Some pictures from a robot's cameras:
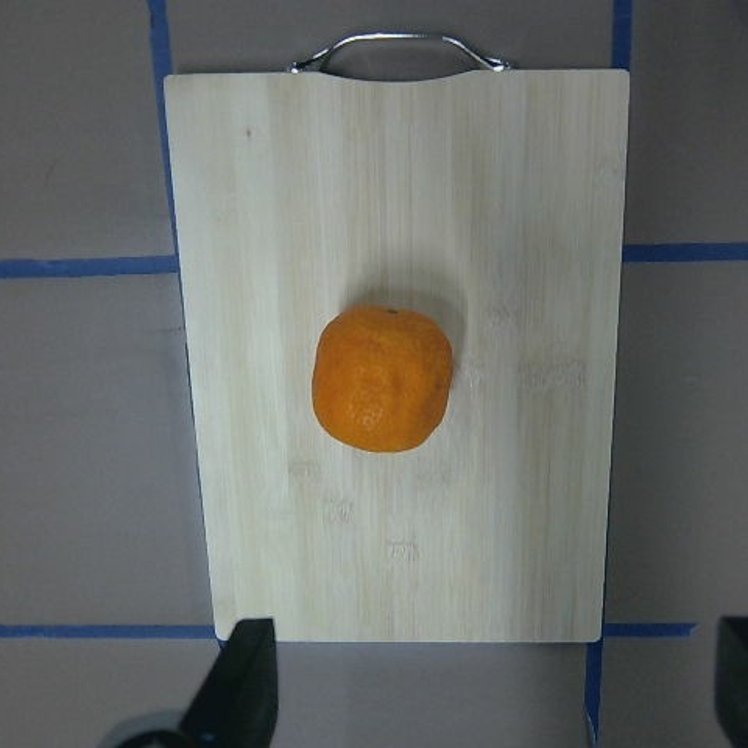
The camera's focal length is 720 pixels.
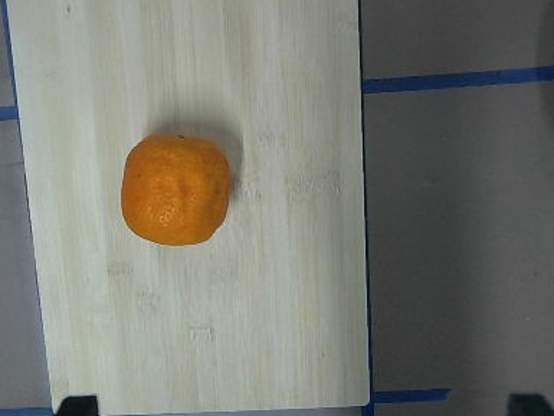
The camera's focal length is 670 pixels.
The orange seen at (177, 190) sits 16.2 in from the camera.
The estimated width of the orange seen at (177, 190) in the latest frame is 2.7 in.
